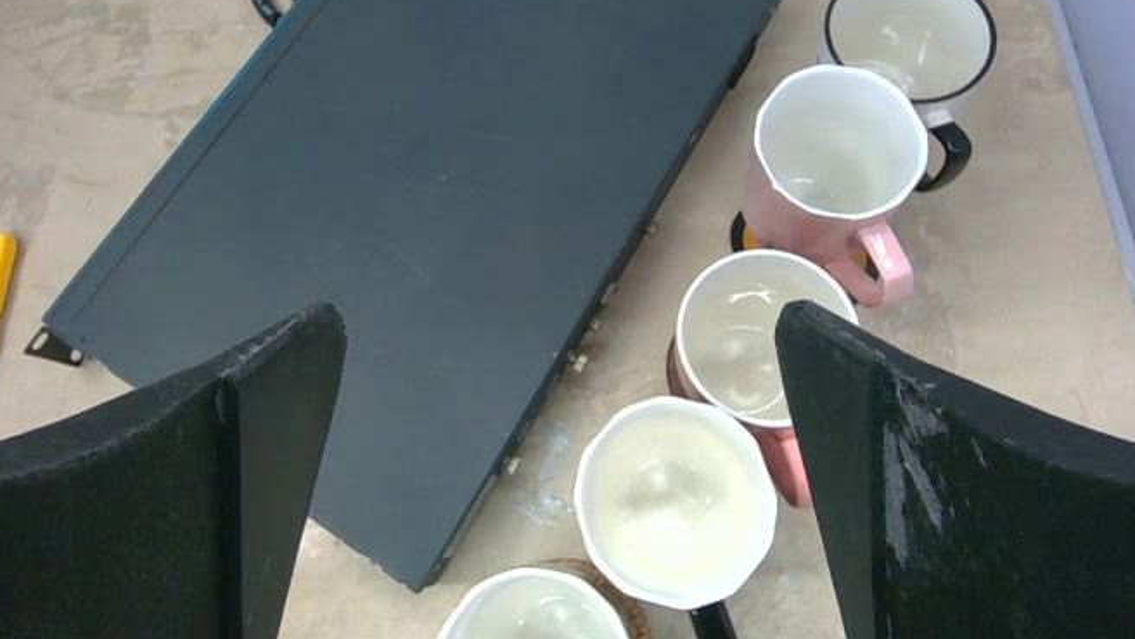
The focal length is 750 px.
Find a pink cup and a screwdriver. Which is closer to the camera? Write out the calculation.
Pink cup: at (836, 172), depth ≈ 40.5 cm
Screwdriver: at (0, 246), depth ≈ 50.9 cm
Compare the depths: 40.5 < 50.9
Answer: pink cup
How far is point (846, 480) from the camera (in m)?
0.12
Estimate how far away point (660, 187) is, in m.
0.45
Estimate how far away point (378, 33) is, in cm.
50.3
